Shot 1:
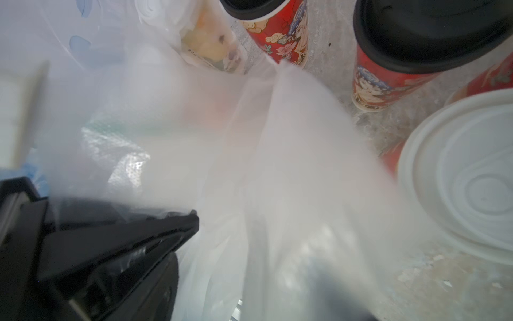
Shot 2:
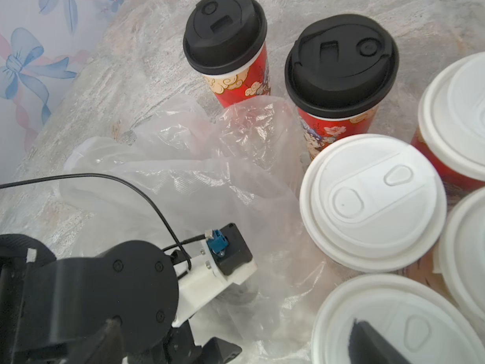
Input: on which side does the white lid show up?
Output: right
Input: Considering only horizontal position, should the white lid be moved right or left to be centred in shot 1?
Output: left
